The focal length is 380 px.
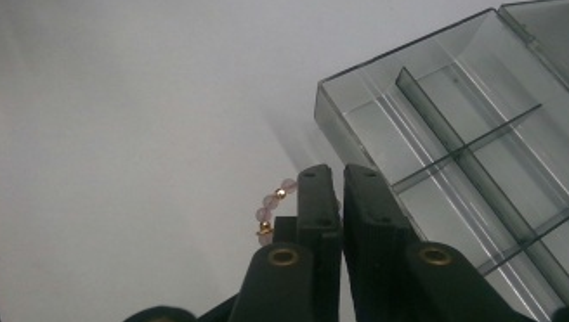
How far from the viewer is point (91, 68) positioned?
244 mm

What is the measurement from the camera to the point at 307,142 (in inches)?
9.02

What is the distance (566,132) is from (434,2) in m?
0.135

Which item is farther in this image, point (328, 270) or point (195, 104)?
point (195, 104)

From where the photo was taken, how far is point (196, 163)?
22.0 cm

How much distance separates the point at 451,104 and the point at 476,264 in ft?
0.337

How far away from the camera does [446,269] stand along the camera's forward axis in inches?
2.50

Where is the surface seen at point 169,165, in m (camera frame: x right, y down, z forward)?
(-0.066, 0.003, 0.219)

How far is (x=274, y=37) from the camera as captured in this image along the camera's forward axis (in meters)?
0.262

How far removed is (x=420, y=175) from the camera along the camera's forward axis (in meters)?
0.219

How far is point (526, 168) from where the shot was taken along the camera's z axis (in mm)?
225

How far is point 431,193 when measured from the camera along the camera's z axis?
216 mm

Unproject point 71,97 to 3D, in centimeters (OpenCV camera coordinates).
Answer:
(-13.0, -3.9, 23.4)

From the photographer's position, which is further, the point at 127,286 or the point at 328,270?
the point at 127,286

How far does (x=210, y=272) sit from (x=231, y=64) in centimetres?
13.4

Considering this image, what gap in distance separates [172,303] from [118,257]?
0.038 meters

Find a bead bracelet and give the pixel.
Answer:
(271,208)

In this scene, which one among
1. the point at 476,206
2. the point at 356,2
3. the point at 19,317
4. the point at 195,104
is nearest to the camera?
the point at 19,317

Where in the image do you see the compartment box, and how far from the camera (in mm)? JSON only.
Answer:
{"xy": [491, 163], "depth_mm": 225}
